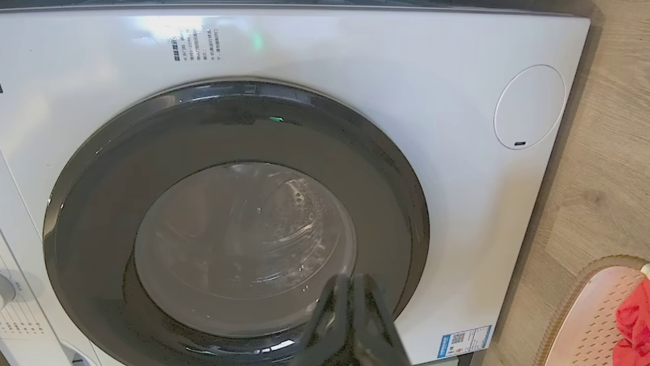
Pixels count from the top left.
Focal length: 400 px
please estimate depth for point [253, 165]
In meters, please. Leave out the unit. 0.497
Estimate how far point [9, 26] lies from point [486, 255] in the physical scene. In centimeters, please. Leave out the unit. 67.0
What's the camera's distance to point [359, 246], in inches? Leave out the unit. 22.0
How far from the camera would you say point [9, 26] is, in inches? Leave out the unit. 15.5
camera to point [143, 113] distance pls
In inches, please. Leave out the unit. 16.2
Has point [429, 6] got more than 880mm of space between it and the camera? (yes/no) no
